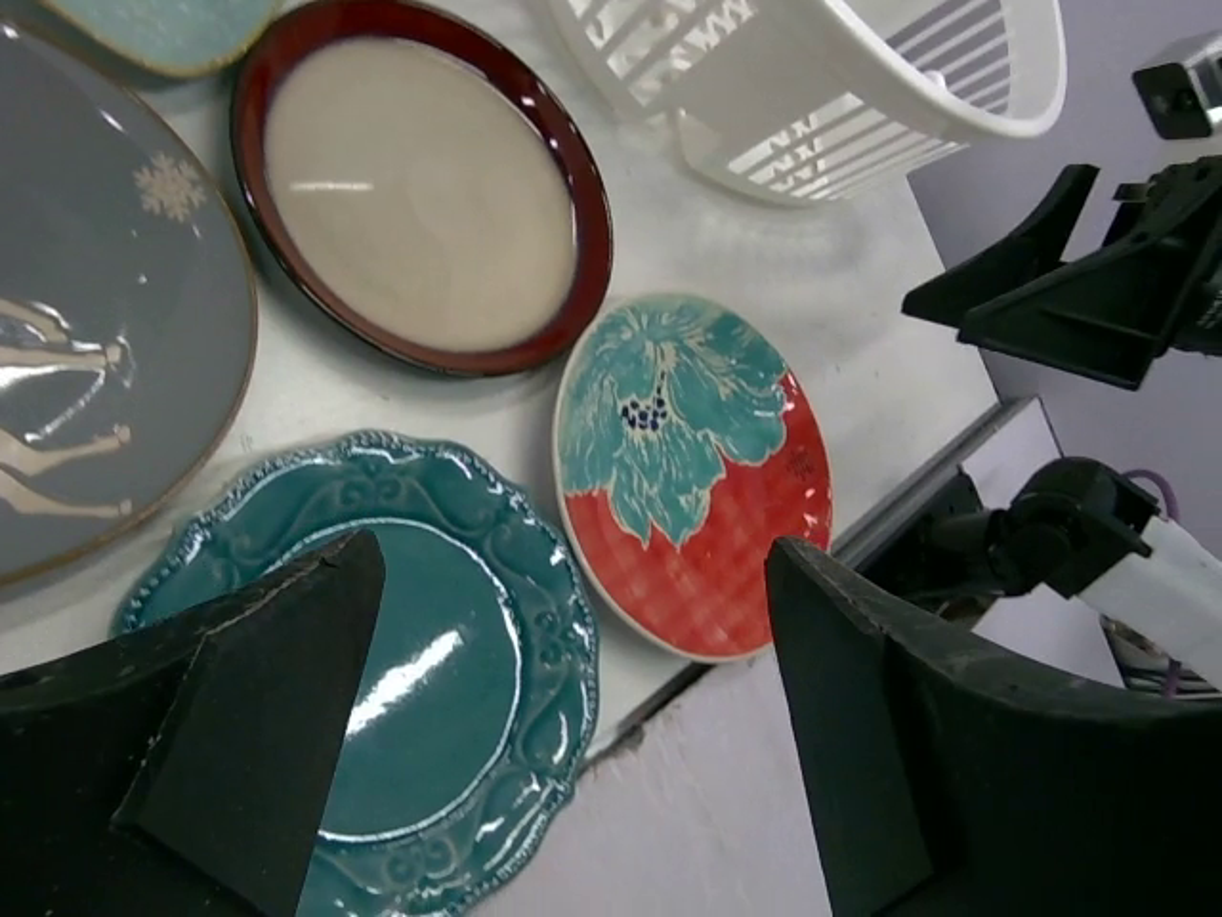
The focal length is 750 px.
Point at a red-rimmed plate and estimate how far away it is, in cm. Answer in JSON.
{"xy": [417, 176], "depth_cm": 38.6}
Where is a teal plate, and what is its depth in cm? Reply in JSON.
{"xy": [478, 698], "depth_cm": 34.1}
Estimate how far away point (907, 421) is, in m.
0.619
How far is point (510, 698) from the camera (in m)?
0.348
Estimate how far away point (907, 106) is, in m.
0.404
